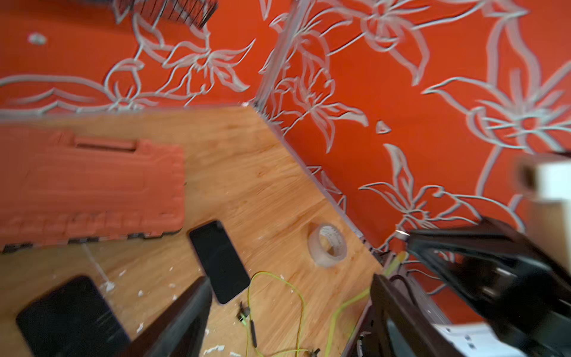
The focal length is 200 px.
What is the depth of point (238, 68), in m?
0.67
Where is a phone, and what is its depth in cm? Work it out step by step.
Position in the image: (221, 262)
Opposite edges: (202, 225), (236, 295)
Size in pixels = sqrt((236 - 202)^2 + (295 - 225)^2) = 78 px
Real size ≈ 14.6 cm
Distance = focal length * real size / size in pixels = 200 * 14.6 / 78 = 37.4 cm
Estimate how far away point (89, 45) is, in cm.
38.1
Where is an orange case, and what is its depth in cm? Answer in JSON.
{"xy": [84, 189], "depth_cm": 31.3}
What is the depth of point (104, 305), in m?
0.29
